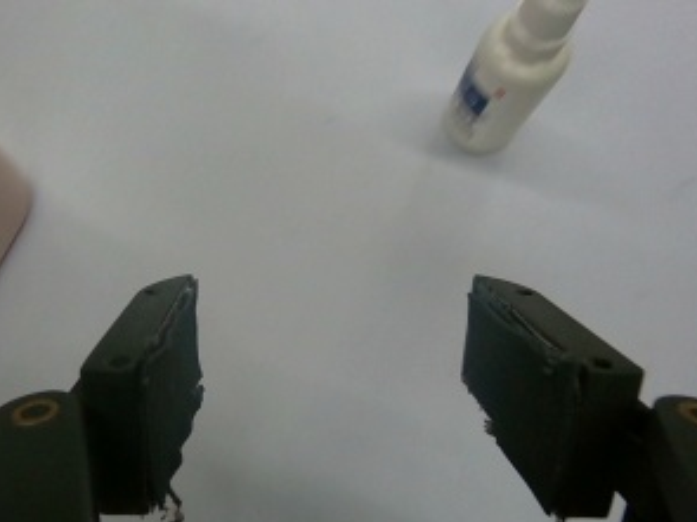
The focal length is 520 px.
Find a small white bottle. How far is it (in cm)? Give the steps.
Position in the image: (511, 79)
Opposite edges: (475, 50), (551, 88)
Span in the image = √((551 - 475)² + (88 - 50)²) = 85 px
Physical span ≈ 2.9 cm
Distance from the camera = focal length × physical span / span in the image = 520 × 2.9 / 85 = 17.7 cm
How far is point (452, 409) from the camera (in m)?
0.197
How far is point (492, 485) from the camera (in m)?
0.191
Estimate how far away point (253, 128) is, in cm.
22.5
